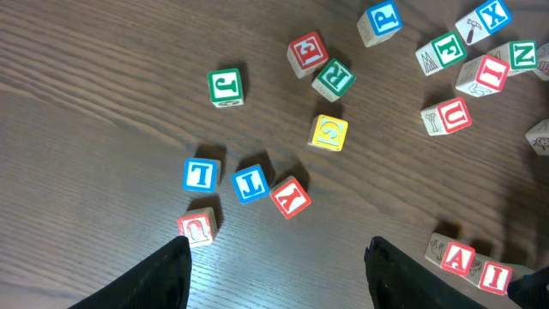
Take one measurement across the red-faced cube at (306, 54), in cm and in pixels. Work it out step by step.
True size ≈ 3.4 cm
Edge pixels: (298, 38), (314, 70)
Apparent size = √((314 - 298)² + (70 - 38)²) = 36 px
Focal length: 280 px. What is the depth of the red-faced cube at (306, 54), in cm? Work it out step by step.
Distance = focal length × true size / apparent size = 280 × 3.4 / 36 = 26.4 cm
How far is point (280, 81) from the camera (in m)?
0.299
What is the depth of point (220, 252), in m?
0.298
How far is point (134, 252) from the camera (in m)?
0.293
